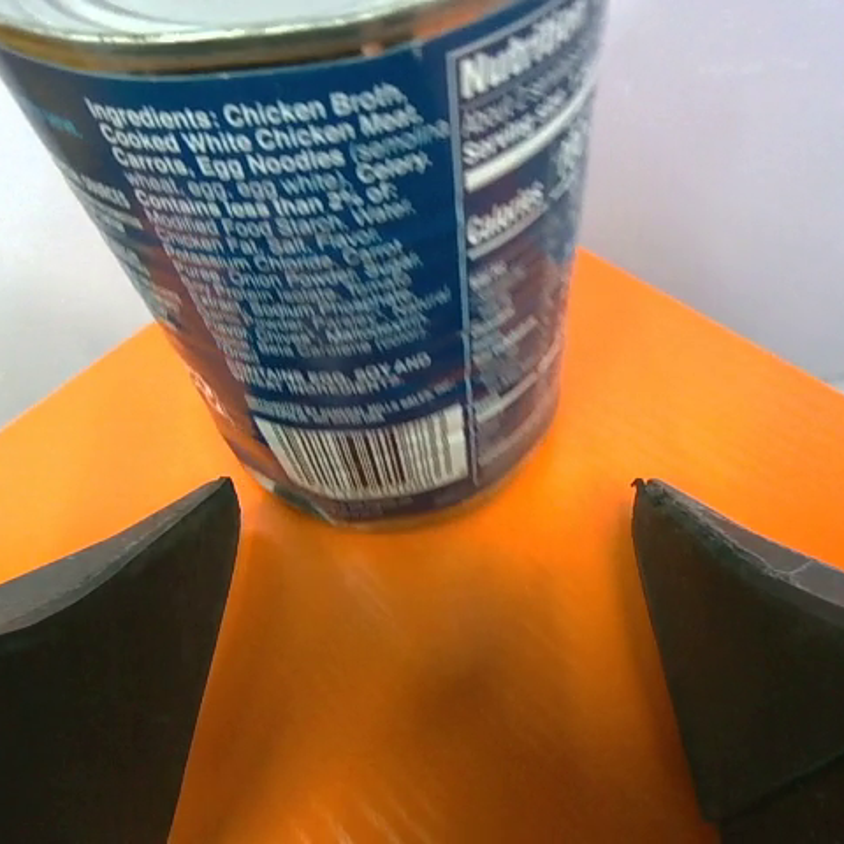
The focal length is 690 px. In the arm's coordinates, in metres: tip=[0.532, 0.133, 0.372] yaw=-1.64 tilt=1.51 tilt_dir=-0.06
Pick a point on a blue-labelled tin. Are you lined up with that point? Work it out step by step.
Blue-labelled tin: at (329, 185)
Going straight down, the gripper lands at: (432, 501)
Offset right in the image ≈ -0.005 m
Offset up in the image ≈ -0.006 m, ignoring height (the point only appears above the landing spot because of the viewpoint)
Image right, in the arm's axes = (cos(yaw), sin(yaw)) = (cos(-1.64), sin(-1.64)) = (-0.069, -0.998)
Image up, in the arm's axes = (-sin(yaw), cos(yaw)) = (0.998, -0.069)
Move = offset right × image right + offset up × image up = -0.005 × (-0.069, -0.998) + (-0.006) × (0.998, -0.069) = (-0.006, 0.005) m
New position = tip + move = (0.532, 0.133) + (-0.006, 0.005) = (0.526, 0.138) m
Distance to move = √((-0.006)² + 0.005²) = 0.008 m
Lined up (within 0.02 m)? 0.008 < 0.02, so yes
